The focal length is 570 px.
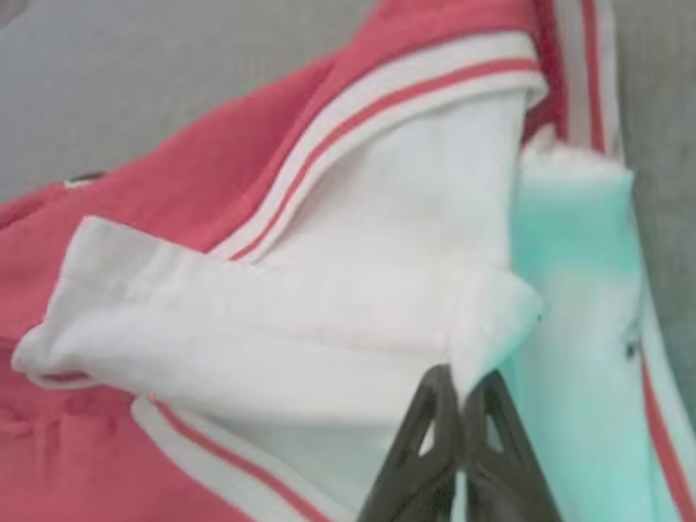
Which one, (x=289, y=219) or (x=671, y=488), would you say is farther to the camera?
(x=289, y=219)

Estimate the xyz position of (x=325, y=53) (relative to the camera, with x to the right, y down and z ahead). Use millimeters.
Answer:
(-7, -73, 220)

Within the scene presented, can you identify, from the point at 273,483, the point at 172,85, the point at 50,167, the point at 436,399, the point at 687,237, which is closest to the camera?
the point at 436,399

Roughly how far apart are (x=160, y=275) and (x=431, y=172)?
0.082m

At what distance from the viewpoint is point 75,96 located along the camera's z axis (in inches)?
13.08

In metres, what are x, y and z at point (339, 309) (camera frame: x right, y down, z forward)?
(-0.002, 0.012, 0.138)

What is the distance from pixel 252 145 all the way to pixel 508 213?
97 mm

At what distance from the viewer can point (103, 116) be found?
299 mm

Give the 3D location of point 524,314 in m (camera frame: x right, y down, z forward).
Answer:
(0.033, 0.010, 0.104)

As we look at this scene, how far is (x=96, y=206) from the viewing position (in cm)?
21.8

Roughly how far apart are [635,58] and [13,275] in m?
0.230

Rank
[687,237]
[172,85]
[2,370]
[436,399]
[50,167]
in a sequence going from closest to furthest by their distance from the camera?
[436,399]
[687,237]
[2,370]
[172,85]
[50,167]

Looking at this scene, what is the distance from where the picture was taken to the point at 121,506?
7.01 inches

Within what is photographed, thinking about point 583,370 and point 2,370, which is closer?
point 583,370

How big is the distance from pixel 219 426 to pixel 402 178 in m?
0.080

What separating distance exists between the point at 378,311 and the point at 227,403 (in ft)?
0.149

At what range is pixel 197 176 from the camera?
19.8 cm

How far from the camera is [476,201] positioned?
0.413 ft

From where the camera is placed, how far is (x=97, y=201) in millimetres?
218

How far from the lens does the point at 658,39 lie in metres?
0.146

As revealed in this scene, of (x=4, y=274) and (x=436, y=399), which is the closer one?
(x=436, y=399)

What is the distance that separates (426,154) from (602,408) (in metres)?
0.070

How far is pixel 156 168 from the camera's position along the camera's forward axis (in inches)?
8.12
